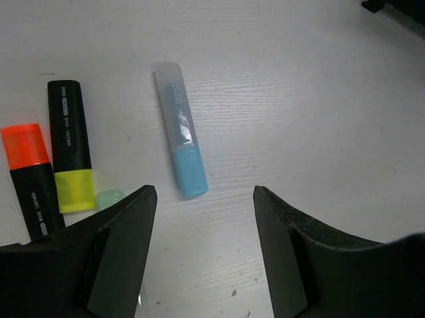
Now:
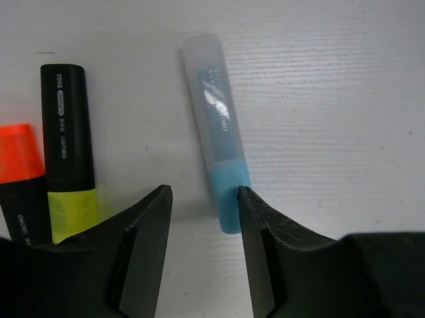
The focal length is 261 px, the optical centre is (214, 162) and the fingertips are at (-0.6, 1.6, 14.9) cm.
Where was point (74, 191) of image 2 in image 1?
[77, 170]
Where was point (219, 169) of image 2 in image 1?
[180, 151]
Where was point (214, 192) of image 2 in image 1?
[176, 167]
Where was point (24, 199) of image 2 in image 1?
[35, 180]
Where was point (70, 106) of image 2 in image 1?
[72, 109]
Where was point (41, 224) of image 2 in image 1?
[49, 199]
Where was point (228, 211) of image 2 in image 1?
[187, 180]
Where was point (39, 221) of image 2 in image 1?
[48, 197]
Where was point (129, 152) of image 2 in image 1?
[115, 142]
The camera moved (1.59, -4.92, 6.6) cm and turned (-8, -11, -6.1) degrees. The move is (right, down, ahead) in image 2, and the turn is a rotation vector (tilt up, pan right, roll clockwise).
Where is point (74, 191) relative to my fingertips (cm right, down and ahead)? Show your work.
Same point in image 1: (77, 170)
Lens distortion: small
Corrected for the turn = (77, 170) rotated by (8, 11, 6.1) degrees = (137, 123)
Shift in y = 123 - 191 = -68 px
Pixels from centre = 123 - 162 = -39 px
Depth = (focal length · move down - pixels from centre · move ahead) / shift = (261 · (-4.92) - (-39) · 6.6) / (-68) = (-1284.12 - (-257.4)) / (-68) = -1026.72 / (-68) = 15.1 cm
Right of the camera ≈ -8.3 cm
Down from the camera ≈ 1.7 cm
From the fingertips = (right, down, depth) - fingertips = (-8.3, 1.7, 15.1) - (-0.6, 1.6, 14.9) = (-7.7, 0.1, 0.2) cm
Between the fingers? no
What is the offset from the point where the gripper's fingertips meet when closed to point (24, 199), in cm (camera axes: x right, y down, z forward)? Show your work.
Same point in image 1: (35, 180)
Lens distortion: small
Corrected for the turn = (35, 180) rotated by (8, 11, 6.1) degrees = (101, 129)
Shift in x = 101 - 24 = 77 px
Pixels from centre = 101 - 214 = -113 px
Depth = (focal length · move right - pixels from centre · move ahead) / shift = (261 · 1.59 - (-113) · 6.6) / 77 = (414.99 - (-745.8)) / 77 = 1160.79 / 77 = 15.1 cm
Right of the camera = (x - centre x) · depth / focal length = (24 - 214) · 15.1 / 261 = -11.0 cm
Down from the camera = (y - centre y) · depth / focal length = (199 - 162) · 15.1 / 261 = 2.1 cm
From the fingertips = (right, down, depth) - fingertips = (-11.0, 2.1, 15.1) - (-0.6, 1.6, 14.9) = (-10.4, 0.5, 0.2) cm
Between the fingers? no
